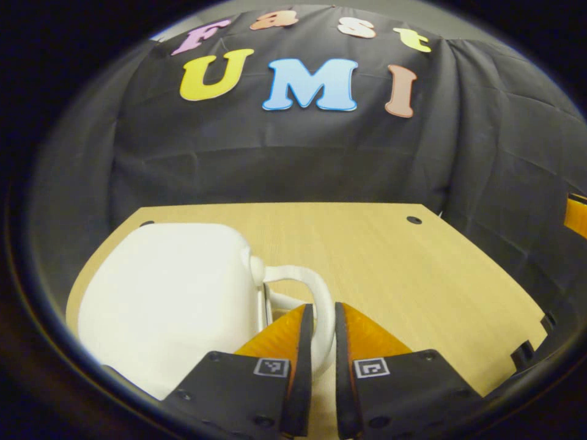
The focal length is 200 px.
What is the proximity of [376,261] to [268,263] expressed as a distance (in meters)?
0.244

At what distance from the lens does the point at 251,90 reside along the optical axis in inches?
25.74

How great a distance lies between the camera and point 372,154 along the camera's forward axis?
0.766 m

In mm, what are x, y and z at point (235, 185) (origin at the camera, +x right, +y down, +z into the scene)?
(-271, -180, 871)

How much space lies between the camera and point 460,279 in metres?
0.321

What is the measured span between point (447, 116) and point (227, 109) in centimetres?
102.4

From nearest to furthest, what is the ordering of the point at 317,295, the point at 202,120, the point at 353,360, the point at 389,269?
the point at 353,360 < the point at 317,295 < the point at 389,269 < the point at 202,120

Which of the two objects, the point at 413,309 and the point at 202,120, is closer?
the point at 413,309

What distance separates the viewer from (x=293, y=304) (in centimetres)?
22.3

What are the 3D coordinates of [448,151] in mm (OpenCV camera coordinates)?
(749, -403, 693)

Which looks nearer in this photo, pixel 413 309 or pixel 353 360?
pixel 353 360

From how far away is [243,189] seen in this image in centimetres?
88.0

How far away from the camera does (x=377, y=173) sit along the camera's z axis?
31.81 inches

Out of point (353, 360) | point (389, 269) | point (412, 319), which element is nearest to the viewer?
point (353, 360)

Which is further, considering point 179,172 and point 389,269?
point 179,172

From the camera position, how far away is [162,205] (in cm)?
96.0

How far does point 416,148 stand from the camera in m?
0.722

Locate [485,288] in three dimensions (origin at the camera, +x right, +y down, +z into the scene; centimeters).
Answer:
(45.0, 18.9, 26.9)

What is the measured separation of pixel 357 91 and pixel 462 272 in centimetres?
86.4

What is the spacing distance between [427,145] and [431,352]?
98.1 cm

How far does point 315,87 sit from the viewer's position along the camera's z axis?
0.649 m

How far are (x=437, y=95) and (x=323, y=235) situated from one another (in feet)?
3.067

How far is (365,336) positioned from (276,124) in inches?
33.12
